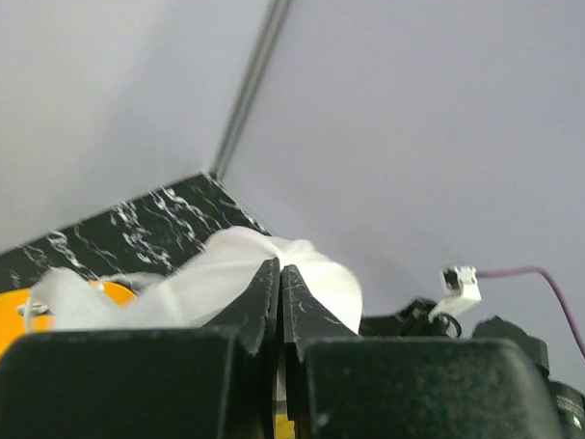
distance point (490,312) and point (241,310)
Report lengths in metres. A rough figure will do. 0.80
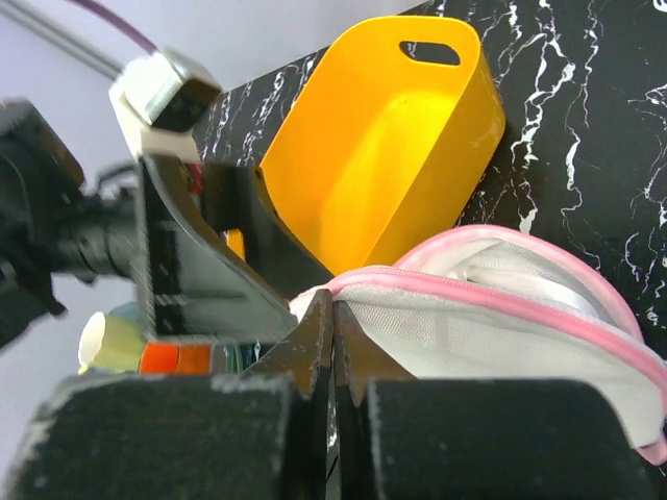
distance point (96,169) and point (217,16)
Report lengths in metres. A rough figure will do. 0.39
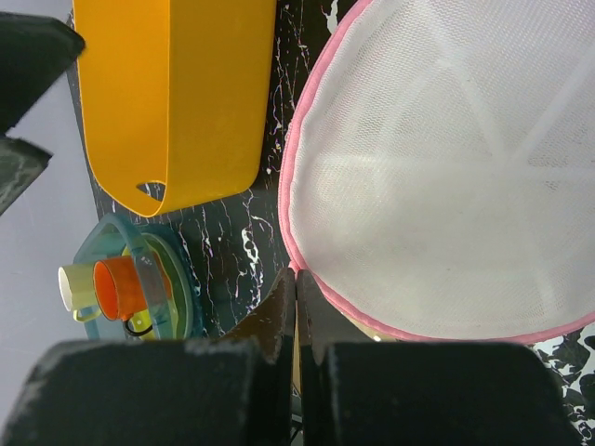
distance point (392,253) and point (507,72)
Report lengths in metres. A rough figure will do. 0.08
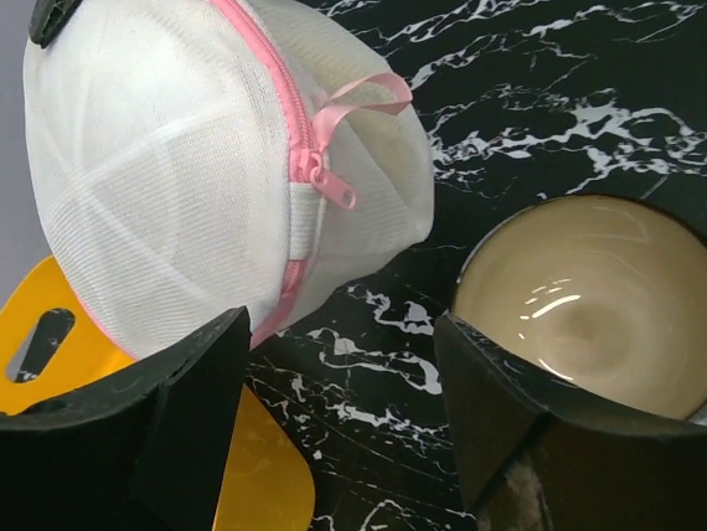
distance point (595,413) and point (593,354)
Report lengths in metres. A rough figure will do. 0.22
